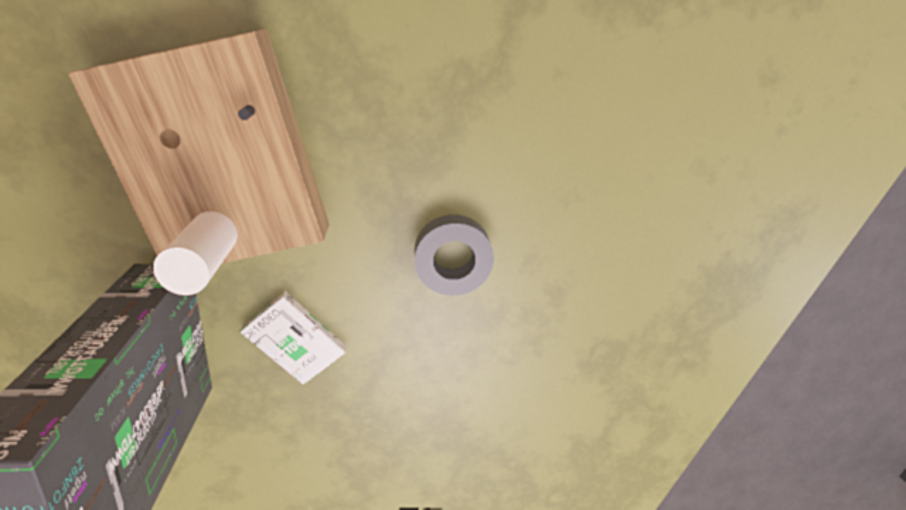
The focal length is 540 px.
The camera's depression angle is 65°.
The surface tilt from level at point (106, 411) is 90°.
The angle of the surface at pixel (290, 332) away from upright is 90°.
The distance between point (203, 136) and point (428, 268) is 17.2cm.
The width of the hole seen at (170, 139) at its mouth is 1.2cm.
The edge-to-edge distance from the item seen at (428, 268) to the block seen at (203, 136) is 6.5cm.
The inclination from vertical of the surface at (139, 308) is 0°.
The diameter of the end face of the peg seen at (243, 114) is 0.7cm.
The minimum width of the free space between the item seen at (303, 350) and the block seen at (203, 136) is 4.5cm.
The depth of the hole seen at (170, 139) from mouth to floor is 0.8cm.
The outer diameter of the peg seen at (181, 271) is 3.0cm.
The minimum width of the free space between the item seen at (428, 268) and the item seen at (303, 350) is 9.0cm.
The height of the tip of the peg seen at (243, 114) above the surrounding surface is 1.3cm.
